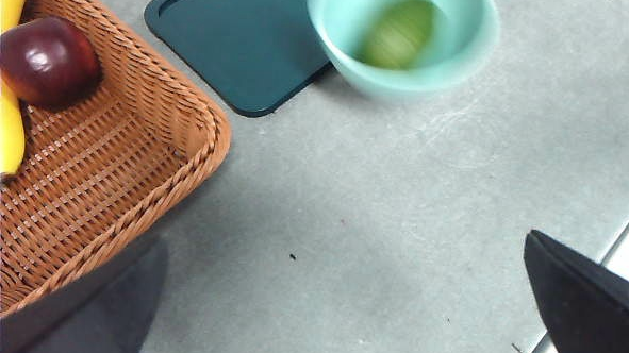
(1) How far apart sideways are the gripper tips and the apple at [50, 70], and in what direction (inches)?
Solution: Left: 8.3 in.
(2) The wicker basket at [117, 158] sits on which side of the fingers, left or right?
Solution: Left.
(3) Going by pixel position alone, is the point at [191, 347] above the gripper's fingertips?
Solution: No.
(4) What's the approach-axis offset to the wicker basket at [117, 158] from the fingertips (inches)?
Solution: ~9.1 in.
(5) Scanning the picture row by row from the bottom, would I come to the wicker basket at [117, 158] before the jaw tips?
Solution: No.
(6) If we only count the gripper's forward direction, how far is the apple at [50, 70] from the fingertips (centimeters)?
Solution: ~23.1 cm.
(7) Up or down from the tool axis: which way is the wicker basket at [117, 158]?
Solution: Down.
